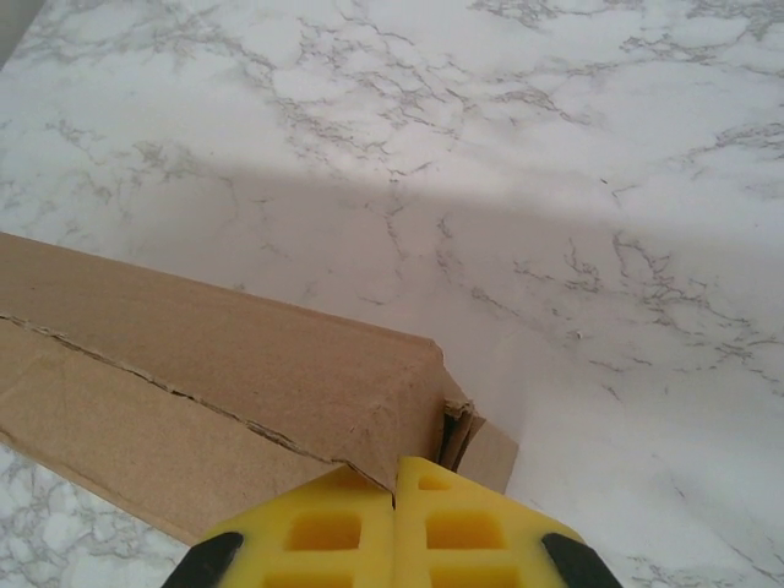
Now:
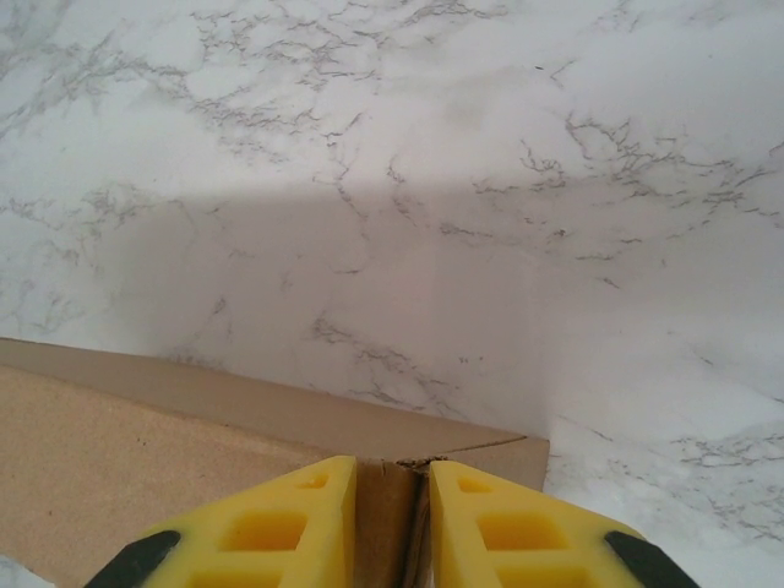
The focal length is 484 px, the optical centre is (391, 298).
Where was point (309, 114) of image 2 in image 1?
[381, 146]
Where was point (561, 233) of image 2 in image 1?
[581, 333]
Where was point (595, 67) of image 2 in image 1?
[654, 199]
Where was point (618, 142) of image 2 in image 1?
[655, 271]
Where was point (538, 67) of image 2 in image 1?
[603, 181]
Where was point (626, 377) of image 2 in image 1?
[603, 484]
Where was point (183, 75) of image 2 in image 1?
[272, 68]
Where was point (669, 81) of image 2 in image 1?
[714, 233]
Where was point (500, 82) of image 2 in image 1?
[565, 181]
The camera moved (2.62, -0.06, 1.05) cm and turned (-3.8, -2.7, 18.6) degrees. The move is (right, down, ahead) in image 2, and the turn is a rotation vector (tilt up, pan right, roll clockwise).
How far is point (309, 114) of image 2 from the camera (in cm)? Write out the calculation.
In image 1: (381, 146)
Lens distortion: small
Without the rotation = (381, 146) rotated by (3.8, 2.7, -18.6) degrees = (349, 119)
Shift in x = 349 − 309 = 40 px
Pixels from centre = 349 − 391 = -42 px
Depth = (focal length × move right − pixels from centre × move ahead) / shift = (484 × 2.62 − (-42) × 1.05) / 40 = (1268.08 − (-44.1)) / 40 = 1312.18 / 40 = 32.8 cm
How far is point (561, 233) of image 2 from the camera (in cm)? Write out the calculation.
In image 1: (581, 333)
Lens distortion: small
Without the rotation = (581, 333) rotated by (3.8, 2.7, -18.6) degrees = (604, 234)
Shift in x = 604 − 561 = 43 px
Pixels from centre = 604 − 391 = 213 px
Depth = (focal length × move right − pixels from centre × move ahead) / shift = (484 × 2.62 − 213 × 1.05) / 43 = (1268.08 − 223.65) / 43 = 1044.43 / 43 = 24.3 cm
